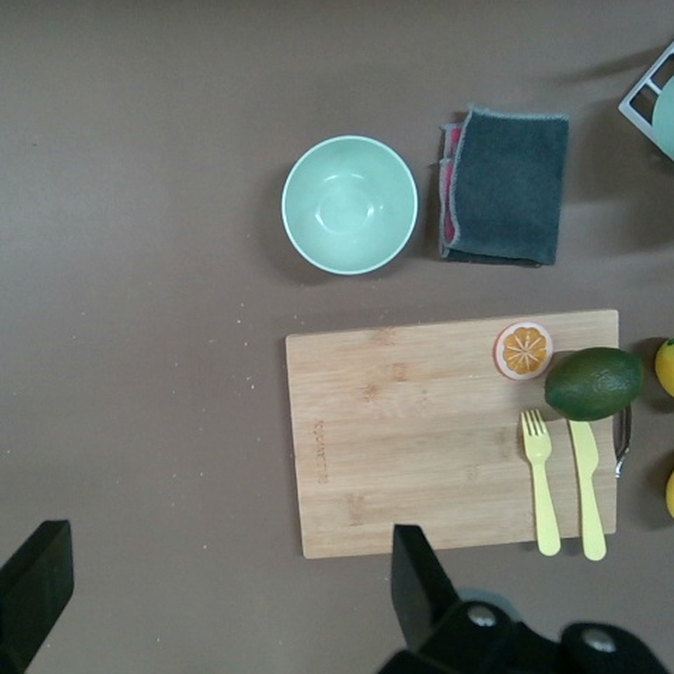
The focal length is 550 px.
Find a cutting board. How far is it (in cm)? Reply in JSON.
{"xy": [407, 434], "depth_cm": 54.6}
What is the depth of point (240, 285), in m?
0.538
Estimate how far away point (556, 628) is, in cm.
58.7
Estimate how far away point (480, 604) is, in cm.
10.7
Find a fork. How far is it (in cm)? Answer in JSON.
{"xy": [537, 438], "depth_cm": 53.5}
